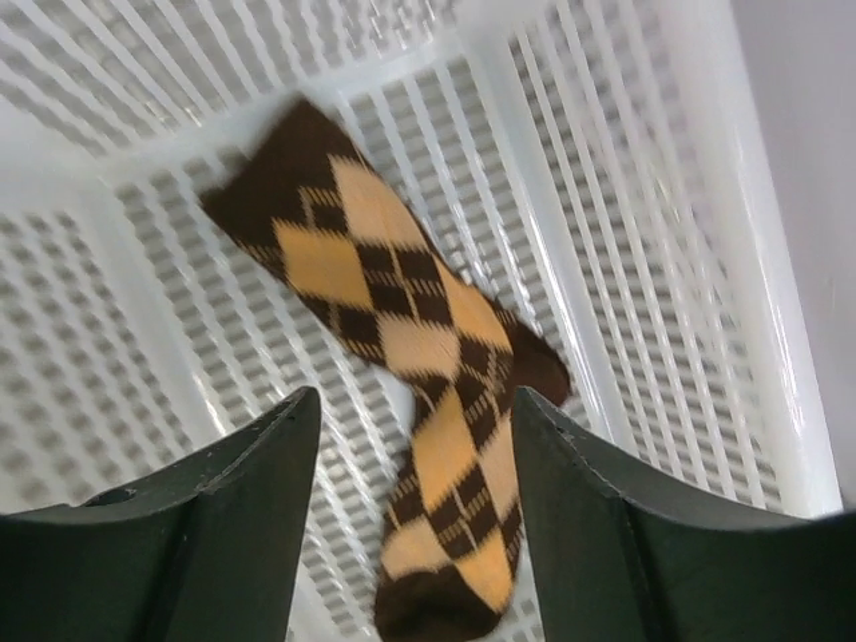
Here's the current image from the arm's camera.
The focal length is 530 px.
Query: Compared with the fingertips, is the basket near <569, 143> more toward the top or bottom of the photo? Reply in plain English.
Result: The basket near <569, 143> is nearer the top of the photo than the fingertips.
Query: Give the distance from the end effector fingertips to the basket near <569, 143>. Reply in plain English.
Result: approx 0.137 m
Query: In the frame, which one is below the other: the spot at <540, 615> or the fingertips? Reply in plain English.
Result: In the frame, the spot at <540, 615> is below the fingertips.
